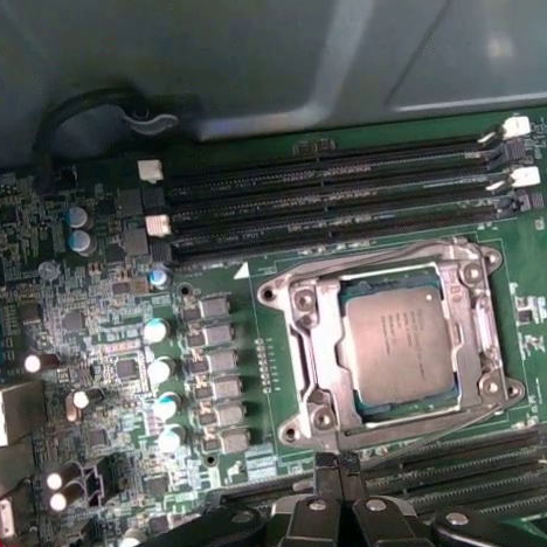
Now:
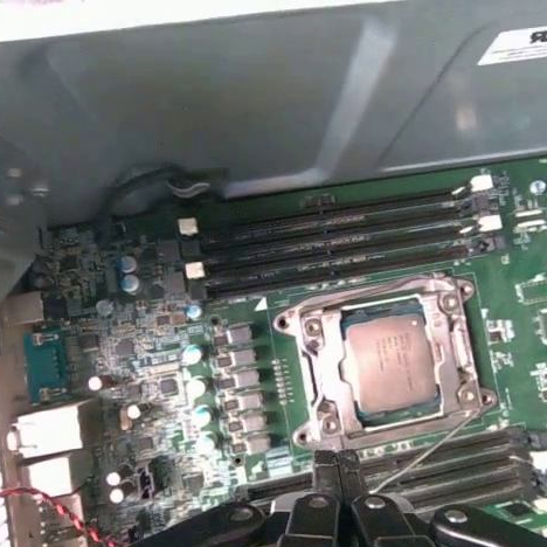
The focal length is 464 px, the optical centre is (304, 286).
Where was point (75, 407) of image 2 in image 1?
[0, 393]
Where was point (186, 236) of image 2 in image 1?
[148, 183]
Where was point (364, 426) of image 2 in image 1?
[364, 420]
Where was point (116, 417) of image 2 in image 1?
[61, 405]
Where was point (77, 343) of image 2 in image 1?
[15, 313]
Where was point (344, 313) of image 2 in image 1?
[343, 284]
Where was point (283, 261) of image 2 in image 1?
[270, 218]
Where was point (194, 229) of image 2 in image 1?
[158, 174]
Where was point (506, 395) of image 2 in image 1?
[536, 387]
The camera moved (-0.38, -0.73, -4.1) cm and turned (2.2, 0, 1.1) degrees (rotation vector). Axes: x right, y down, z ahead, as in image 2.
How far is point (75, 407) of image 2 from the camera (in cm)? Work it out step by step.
In image 1: (0, 393)
Lens distortion: small
With the camera's turn undone = (0, 393) rotated by (-2.2, 0, -1.1) degrees = (-1, 418)
Parallax in x = -1 - 75 = -76 px
Pixels from centre = -1 - 304 = -305 px
Depth = (focal length · move right - pixels from centre · move ahead) / parallax = (464 · (-0.38) - (-305) · (-4.1)) / (-76) = (-176.32 - 1250.5) / (-76) = -1426.82 / (-76) = 18.8 cm
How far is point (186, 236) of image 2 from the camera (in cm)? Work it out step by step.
In image 1: (148, 183)
Lens distortion: small
With the camera's turn undone = (148, 183) rotated by (-2.2, 0, -1.1) degrees = (147, 205)
Parallax in x = 147 - 186 = -39 px
Pixels from centre = 147 - 304 = -157 px
Depth = (focal length · move right - pixels from centre · move ahead) / parallax = (464 · (-0.38) - (-157) · (-4.1)) / (-39) = (-176.32 - 643.7) / (-39) = -820.02 / (-39) = 21.0 cm
